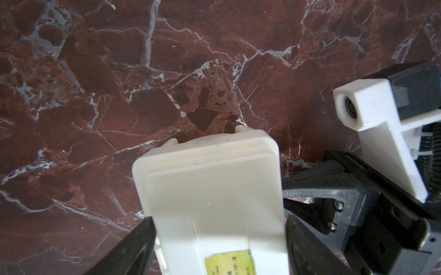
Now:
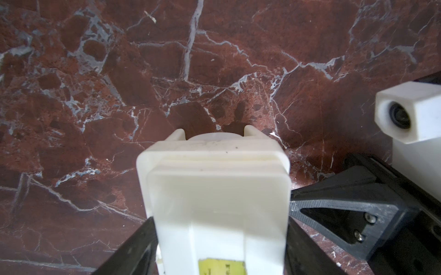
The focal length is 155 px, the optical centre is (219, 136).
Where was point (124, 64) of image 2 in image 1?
[83, 50]
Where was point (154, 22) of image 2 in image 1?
[114, 9]
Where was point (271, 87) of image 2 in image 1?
[233, 74]
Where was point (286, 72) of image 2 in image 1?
[246, 59]
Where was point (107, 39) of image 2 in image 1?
[64, 24]
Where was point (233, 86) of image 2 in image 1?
[195, 73]
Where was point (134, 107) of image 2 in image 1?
[93, 94]
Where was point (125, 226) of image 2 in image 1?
[83, 229]
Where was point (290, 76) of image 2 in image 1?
[250, 63]
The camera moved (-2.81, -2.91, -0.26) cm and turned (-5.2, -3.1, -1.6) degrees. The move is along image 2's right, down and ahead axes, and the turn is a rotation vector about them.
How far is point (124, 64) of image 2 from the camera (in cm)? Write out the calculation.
Same point in image 1: (83, 50)
Lens distortion: small
Without the rotation = (83, 50) rotated by (5.2, 3.1, 1.6) degrees = (93, 31)
Shift in y = 31 − 64 = -33 px
Pixels from centre = 31 − 136 = -105 px
Depth = (focal length × move down − pixels from centre × move ahead) ÷ shift = (155 × (-2.91) − (-105) × (-0.26)) ÷ (-33) = (-451.05 − 27.3) ÷ (-33) = -478.35 ÷ (-33) = 14.5 cm
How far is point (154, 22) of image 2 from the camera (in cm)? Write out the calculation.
Same point in image 1: (114, 9)
Lens distortion: small, but non-square pixels can throw off triangulation
Depth by eye ≈ 14.0 cm
